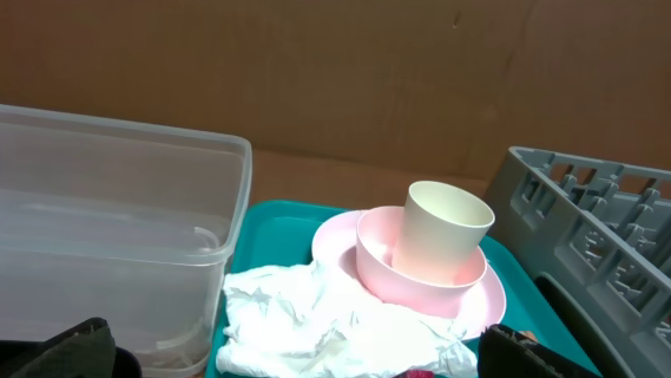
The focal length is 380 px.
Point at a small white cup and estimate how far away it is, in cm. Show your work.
Position in the image: (458, 227)
Edge pixels: (402, 224), (478, 242)
Size in pixels = √((478 − 402)² + (242 − 224)²) = 78 px
Actual size ≈ 6.4 cm
Depth = focal length × actual size ÷ size in pixels = 380 × 6.4 ÷ 78 = 31.2 cm
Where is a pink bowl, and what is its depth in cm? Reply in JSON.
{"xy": [432, 298], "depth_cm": 31.7}
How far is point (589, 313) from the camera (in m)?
0.328
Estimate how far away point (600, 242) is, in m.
0.344
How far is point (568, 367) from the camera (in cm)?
7.0
